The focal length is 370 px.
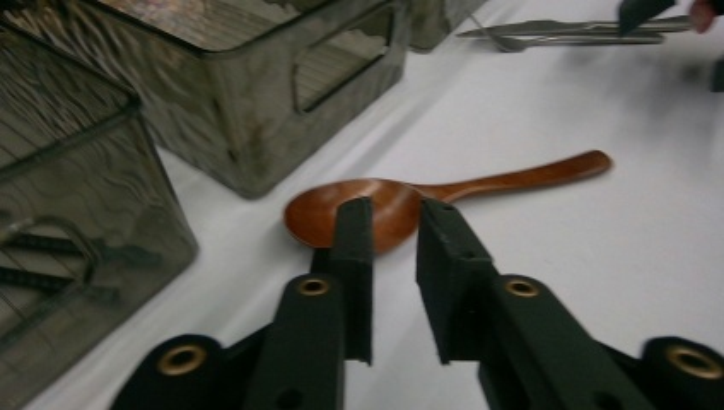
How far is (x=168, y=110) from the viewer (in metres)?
0.168

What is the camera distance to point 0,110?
0.211 metres

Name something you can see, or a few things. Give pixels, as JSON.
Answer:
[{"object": "spoon", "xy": [376, 209]}]

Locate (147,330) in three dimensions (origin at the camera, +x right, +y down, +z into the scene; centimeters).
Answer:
(-8.2, 4.8, 14.1)

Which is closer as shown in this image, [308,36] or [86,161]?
[86,161]

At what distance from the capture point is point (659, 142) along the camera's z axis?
9.13 inches

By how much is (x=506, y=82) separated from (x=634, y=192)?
0.367 ft

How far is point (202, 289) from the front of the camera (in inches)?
6.03

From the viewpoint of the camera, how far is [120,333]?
0.140 metres

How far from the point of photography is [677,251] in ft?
0.587

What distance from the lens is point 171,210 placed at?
136 mm

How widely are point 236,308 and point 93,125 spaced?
8.3 centimetres

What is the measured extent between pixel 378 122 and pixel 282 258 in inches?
4.25

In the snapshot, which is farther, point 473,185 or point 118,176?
point 473,185

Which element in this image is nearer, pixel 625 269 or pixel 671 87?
pixel 625 269

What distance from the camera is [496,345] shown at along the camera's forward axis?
2.72 inches

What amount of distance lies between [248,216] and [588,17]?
358 millimetres

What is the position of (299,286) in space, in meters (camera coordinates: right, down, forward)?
(-0.012, 0.016, 0.071)
